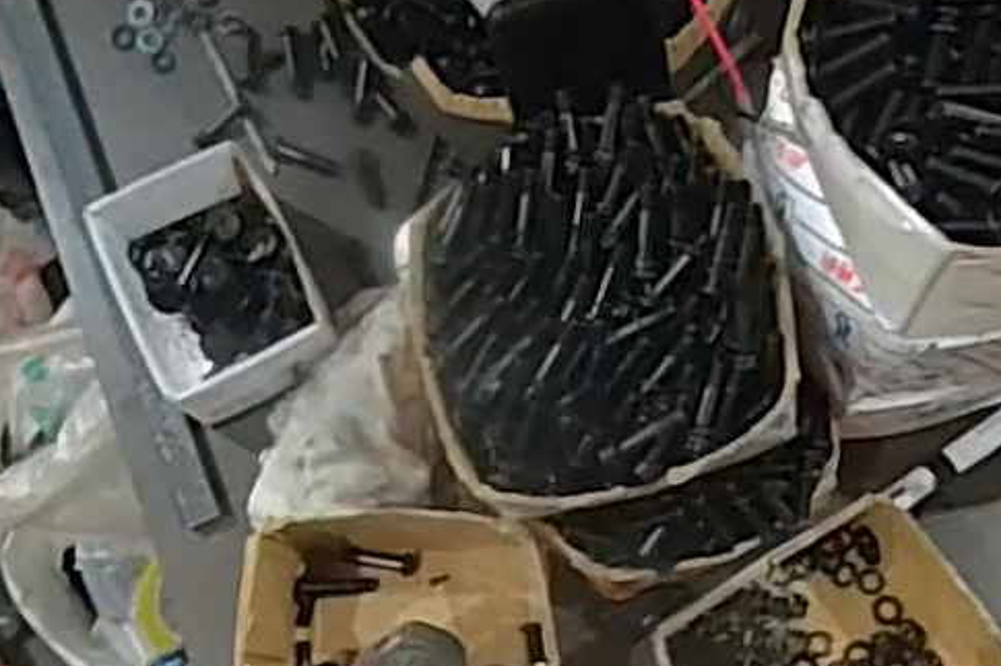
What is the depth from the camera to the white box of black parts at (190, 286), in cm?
66.2
